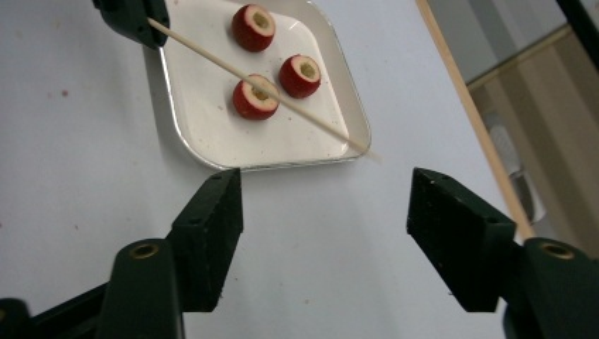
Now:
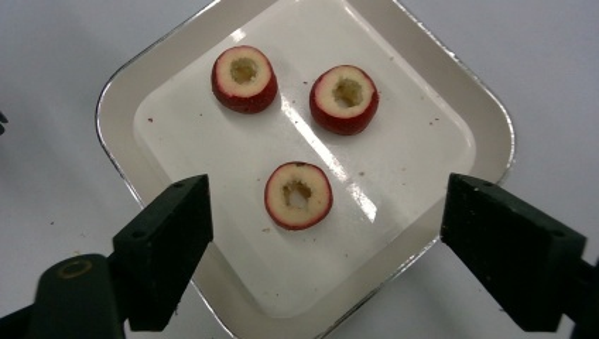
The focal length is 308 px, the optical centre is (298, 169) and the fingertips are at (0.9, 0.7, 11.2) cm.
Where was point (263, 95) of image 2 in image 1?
[263, 39]
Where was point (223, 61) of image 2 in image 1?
[252, 8]
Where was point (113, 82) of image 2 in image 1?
out of view
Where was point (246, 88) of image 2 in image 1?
[258, 28]
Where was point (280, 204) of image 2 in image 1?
[249, 90]
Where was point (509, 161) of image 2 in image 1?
[366, 146]
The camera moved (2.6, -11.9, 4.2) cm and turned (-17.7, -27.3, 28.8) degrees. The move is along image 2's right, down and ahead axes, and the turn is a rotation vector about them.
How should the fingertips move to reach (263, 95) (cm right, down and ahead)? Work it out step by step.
Match in image 1: (263, 39)
Lens distortion: small
Corrected for the turn = (263, 39) rotated by (17.7, 27.3, -28.8) degrees = (316, -91)
Parallax in y = -91 - 95 = -186 px
Pixels from centre = -91 - 169 = -260 px
Depth = (focal length × move down - pixels from centre × move ahead) / parallax = (308 × (-11.9) - (-260) × 4.2) / (-186) = (-3665.2 - (-1092)) / (-186) = -2573.2 / (-186) = 13.8 cm
Right of the camera = (x - centre x) × depth / focal length = (263 - 298) × 13.8 / 308 = -1.6 cm
Down from the camera = (y - centre y) × depth / focal length = (95 - 169) × 13.8 / 308 = -3.3 cm
Offset = (right, down, depth) - fingertips = (-1.6, -3.3, 13.8) - (0.9, 0.7, 11.2) = (-2.5, -4.0, 2.6) cm
Between the fingers? no
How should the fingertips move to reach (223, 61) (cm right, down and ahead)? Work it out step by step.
Match in image 1: (252, 8)
Lens distortion: small
Corrected for the turn = (252, 8) rotated by (17.7, 27.3, -28.8) degrees = (286, -116)
Parallax in y = -116 - 61 = -177 px
Pixels from centre = -116 - 169 = -285 px
Depth = (focal length × move down - pixels from centre × move ahead) / parallax = (308 × (-11.9) - (-285) × 4.2) / (-177) = (-3665.2 - (-1197)) / (-177) = -2468.2 / (-177) = 13.9 cm
Right of the camera = (x - centre x) × depth / focal length = (223 - 298) × 13.9 / 308 = -3.4 cm
Down from the camera = (y - centre y) × depth / focal length = (61 - 169) × 13.9 / 308 = -4.9 cm
Offset = (right, down, depth) - fingertips = (-3.4, -4.9, 13.9) - (0.9, 0.7, 11.2) = (-4.3, -5.6, 2.7) cm
Between the fingers? no
